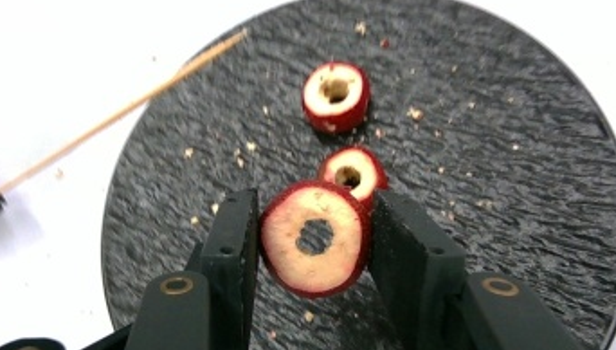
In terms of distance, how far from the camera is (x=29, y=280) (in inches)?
7.97

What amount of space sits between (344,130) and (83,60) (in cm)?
20.0

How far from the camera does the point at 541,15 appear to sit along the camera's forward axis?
19.3 cm

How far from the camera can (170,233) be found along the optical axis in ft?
0.584

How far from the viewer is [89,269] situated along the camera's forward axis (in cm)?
19.7

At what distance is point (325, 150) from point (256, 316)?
79 mm

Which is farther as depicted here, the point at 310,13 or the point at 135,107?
the point at 135,107

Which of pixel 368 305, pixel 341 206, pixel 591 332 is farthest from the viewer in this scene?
pixel 368 305

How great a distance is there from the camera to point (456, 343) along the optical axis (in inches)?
2.69

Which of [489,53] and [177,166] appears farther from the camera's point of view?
[177,166]

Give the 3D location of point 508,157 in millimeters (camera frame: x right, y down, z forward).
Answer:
(77, -6, 156)

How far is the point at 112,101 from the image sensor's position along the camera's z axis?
24.1cm

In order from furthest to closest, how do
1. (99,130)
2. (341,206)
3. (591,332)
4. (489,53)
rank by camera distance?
(99,130) → (489,53) → (591,332) → (341,206)

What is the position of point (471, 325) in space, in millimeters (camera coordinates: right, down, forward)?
(26, 24, 63)

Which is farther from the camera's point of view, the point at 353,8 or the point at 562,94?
the point at 353,8

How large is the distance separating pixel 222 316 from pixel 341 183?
0.321 feet

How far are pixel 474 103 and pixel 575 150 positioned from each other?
40 mm

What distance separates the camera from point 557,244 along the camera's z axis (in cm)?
13.8

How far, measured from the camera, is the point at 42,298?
0.196m

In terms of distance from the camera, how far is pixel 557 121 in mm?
152

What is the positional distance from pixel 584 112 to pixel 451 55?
0.182ft

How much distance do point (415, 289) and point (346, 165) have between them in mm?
86

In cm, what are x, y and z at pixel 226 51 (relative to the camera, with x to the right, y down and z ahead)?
(-4.3, -6.5, 20.5)
